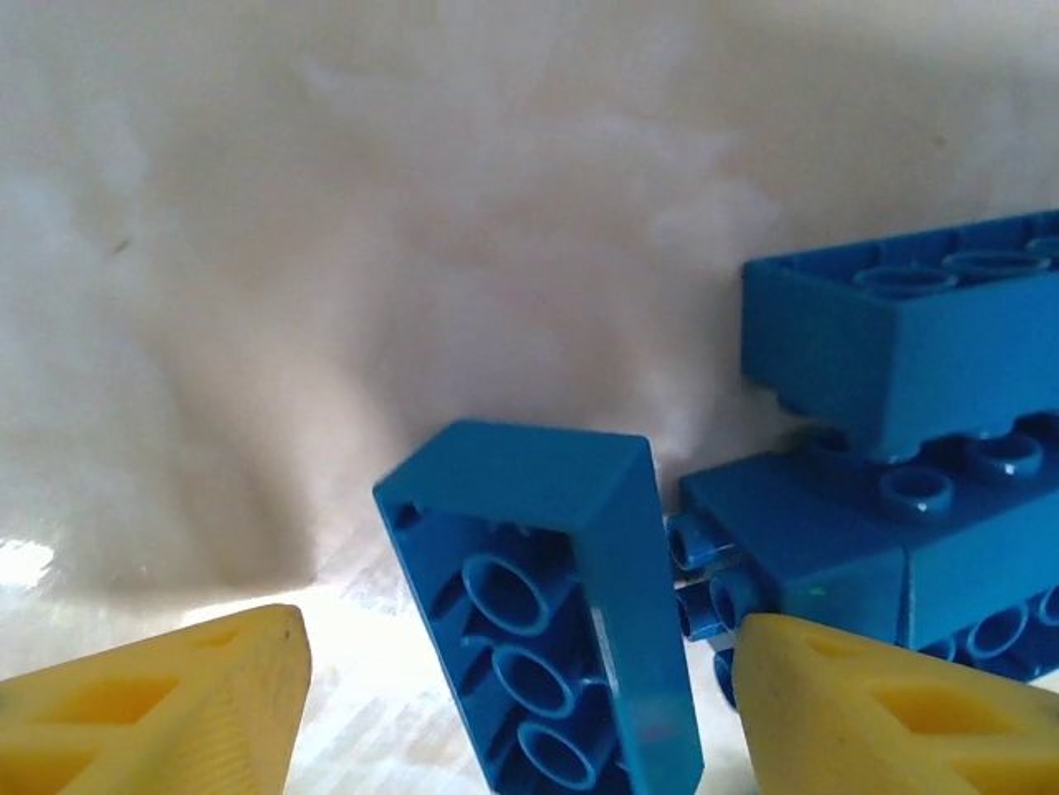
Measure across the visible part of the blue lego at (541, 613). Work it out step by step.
Actual size ≈ 3.2 cm
Endpoints: (431, 633), (672, 590)
Size in the image = √((672 - 431)² + (633 - 590)²) = 245 px
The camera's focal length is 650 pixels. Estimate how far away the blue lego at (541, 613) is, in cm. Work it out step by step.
Distance = focal length × actual size / size in the image = 650 × 3.2 / 245 = 8.5 cm
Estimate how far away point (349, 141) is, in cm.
8.1
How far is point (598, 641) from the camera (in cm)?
7.8
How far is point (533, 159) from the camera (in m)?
0.088
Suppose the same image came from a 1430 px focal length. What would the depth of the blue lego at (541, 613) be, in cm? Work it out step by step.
Distance = focal length × actual size / size in the image = 1430 × 3.2 / 245 = 18.7 cm
